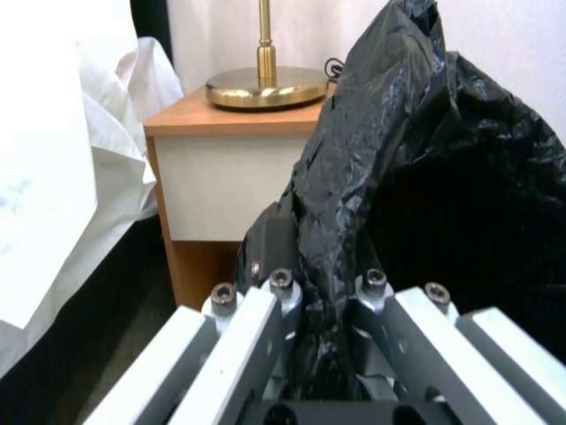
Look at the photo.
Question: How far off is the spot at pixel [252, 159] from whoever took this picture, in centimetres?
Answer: 44.5 centimetres

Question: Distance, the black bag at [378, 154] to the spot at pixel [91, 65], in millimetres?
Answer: 277 millimetres

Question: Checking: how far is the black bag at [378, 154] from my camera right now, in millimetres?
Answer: 101 millimetres

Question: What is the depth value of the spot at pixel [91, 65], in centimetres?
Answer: 26.2 centimetres

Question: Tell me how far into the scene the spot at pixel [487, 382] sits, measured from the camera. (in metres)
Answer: 0.061 metres

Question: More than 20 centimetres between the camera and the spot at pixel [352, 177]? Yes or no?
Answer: no

